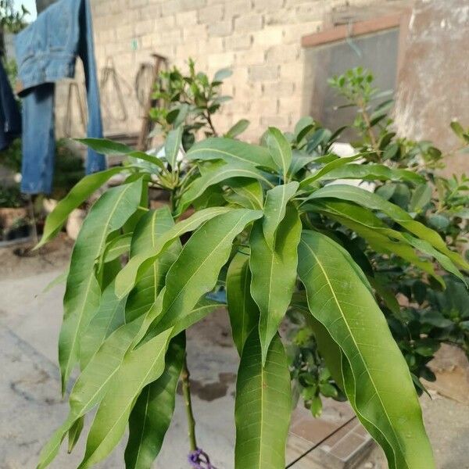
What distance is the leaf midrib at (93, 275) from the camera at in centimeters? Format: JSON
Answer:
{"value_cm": 79.6}
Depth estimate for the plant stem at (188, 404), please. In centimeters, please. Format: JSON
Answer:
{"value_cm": 85.2}
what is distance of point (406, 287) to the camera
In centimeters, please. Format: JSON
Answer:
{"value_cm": 94.9}
